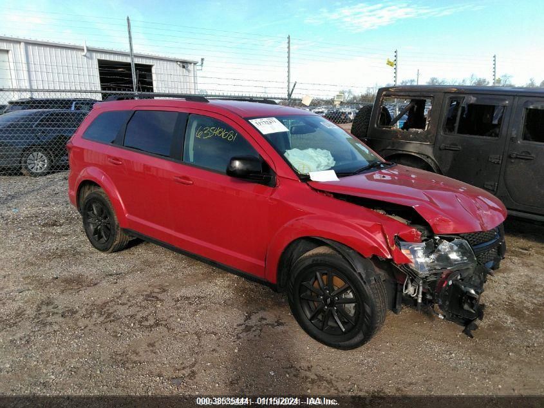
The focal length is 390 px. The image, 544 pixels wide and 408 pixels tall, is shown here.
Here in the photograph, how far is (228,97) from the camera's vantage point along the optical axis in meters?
9.19

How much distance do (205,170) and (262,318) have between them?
1.37 meters

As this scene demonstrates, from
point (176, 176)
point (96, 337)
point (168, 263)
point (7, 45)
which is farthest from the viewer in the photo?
point (7, 45)

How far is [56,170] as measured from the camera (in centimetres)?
966

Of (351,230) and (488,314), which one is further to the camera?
(488,314)

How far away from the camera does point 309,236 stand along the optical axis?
112 inches

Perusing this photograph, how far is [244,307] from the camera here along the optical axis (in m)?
3.48

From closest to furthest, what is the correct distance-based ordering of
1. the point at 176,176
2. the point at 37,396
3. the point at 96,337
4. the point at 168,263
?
1. the point at 37,396
2. the point at 96,337
3. the point at 176,176
4. the point at 168,263

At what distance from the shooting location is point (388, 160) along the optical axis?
18.9ft

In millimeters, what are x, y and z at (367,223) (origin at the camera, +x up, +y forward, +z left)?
(-129, 2600, -635)

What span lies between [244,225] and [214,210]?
13.1 inches

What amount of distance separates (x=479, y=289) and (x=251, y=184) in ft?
5.94

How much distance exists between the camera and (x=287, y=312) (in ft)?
11.1

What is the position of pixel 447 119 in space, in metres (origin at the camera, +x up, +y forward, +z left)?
(1.13, 5.24, -2.36)

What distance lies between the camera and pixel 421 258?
260 cm

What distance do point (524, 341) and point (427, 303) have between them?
105 centimetres

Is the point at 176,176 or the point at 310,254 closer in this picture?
the point at 310,254

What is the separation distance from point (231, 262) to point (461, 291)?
5.93ft

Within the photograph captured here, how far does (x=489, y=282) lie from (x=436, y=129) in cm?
223

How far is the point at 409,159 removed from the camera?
218 inches

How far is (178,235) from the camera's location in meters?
3.76

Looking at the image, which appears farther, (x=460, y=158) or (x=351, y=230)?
(x=460, y=158)

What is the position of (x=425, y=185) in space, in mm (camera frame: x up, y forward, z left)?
(144, 3105, -1220)
